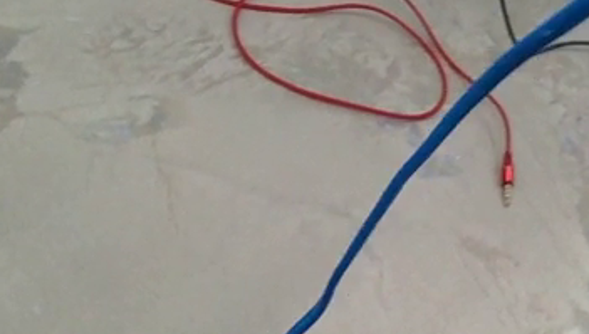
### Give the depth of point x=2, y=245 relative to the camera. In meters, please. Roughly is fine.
Roughly 0.30 metres.

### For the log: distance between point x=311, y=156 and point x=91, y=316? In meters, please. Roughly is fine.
Roughly 0.15 metres.

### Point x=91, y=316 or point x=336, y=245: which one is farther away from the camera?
Point x=336, y=245.

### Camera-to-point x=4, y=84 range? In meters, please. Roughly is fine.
Roughly 0.36 metres.

